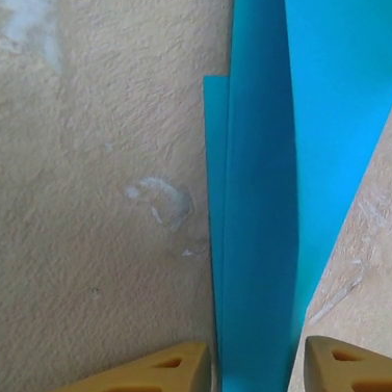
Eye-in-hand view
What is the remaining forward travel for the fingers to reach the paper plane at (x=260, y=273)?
1.1 cm.
